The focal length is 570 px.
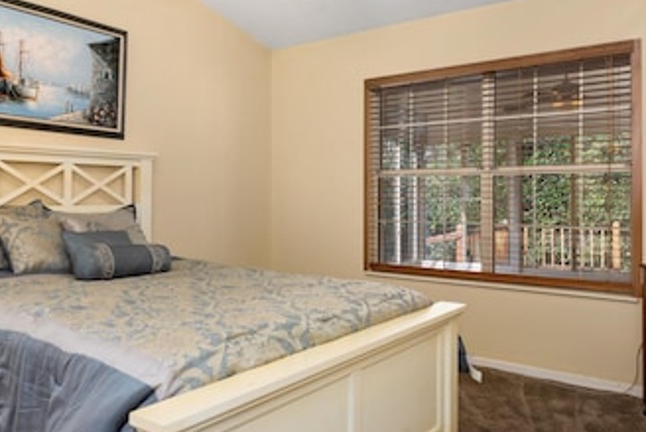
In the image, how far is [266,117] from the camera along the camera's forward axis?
15.7ft

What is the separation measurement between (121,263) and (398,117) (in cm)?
240

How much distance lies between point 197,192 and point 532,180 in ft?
7.60

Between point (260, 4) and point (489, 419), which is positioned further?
point (260, 4)

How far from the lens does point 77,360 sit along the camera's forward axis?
59.3 inches

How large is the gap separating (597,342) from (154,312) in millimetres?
2745

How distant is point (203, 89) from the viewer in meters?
4.19

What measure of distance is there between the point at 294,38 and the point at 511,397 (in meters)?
3.03

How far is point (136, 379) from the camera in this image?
4.47ft

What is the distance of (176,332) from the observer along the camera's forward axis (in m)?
1.62

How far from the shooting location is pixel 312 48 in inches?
180

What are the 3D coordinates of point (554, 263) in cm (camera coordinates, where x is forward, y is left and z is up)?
(366, -144, -29)

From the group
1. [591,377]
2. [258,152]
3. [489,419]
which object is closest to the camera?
[489,419]

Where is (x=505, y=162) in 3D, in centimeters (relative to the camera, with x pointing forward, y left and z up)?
(380, -118, 35)

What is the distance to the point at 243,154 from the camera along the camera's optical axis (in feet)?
15.0

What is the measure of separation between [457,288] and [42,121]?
2871 millimetres

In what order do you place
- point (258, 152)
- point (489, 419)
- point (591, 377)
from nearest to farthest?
point (489, 419) → point (591, 377) → point (258, 152)

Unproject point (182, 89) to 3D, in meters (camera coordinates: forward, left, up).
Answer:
(4.02, 1.03, 0.91)

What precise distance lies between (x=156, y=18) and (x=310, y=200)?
5.94 feet

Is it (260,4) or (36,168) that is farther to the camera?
(260,4)

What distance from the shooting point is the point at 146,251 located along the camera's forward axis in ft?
9.35

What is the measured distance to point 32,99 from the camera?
3111 mm

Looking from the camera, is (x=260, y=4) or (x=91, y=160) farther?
(x=260, y=4)
